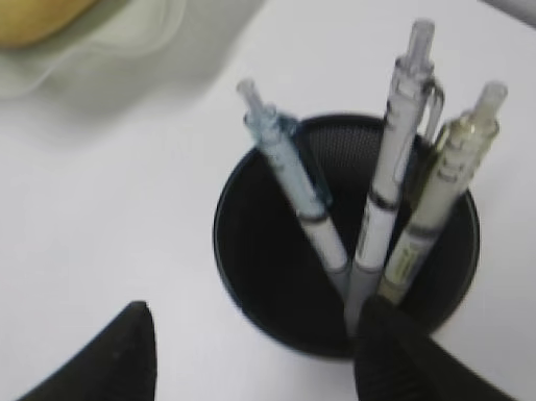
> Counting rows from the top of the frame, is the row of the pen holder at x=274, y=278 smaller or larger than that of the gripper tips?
The row number is smaller for the pen holder at x=274, y=278.
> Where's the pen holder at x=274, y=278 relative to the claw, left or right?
My answer: right.
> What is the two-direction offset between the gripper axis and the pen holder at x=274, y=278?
Move the gripper 0.010 m right and 0.045 m down.
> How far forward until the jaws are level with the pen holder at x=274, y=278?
It's 0.107 m.
